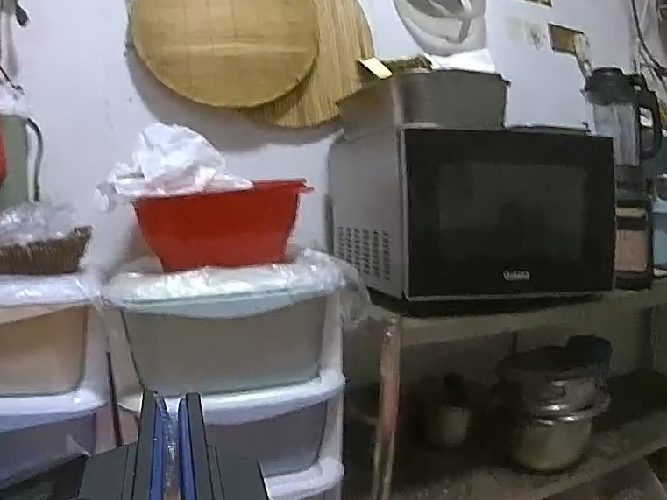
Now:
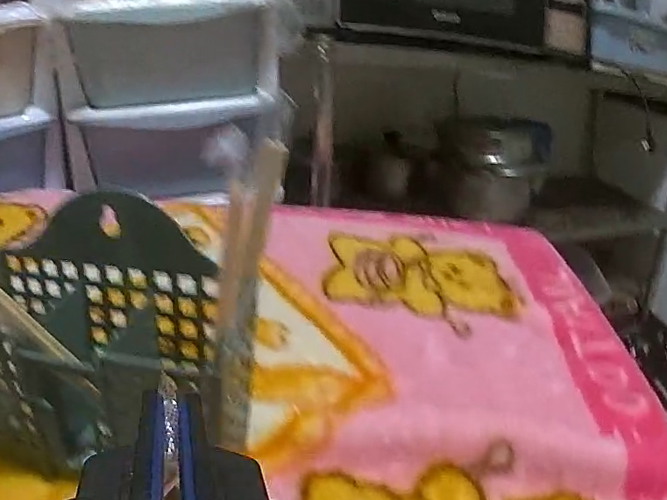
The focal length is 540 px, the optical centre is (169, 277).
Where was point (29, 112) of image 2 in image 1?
[79, 393]
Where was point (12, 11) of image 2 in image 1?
[62, 287]
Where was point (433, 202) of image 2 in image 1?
[494, 452]
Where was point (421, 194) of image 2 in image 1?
[482, 446]
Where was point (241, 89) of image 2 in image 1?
[304, 375]
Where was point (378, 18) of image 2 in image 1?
[447, 288]
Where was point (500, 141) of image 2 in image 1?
[565, 389]
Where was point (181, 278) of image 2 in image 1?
out of view
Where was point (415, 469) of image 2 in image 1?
out of view
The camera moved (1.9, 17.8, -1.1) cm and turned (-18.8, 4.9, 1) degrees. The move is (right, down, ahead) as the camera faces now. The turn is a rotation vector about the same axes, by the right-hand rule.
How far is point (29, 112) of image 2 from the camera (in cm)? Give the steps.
Match in image 1: (79, 393)
Lens distortion: too large to triangulate
Depth ≈ 81.4 cm
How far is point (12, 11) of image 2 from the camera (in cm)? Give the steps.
Match in image 1: (62, 287)
Lens distortion: too large to triangulate
Depth ≈ 72.4 cm
